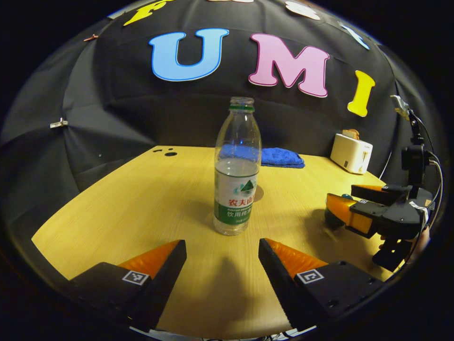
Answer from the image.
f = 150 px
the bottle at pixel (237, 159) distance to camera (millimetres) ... 173
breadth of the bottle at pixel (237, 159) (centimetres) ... 5.7
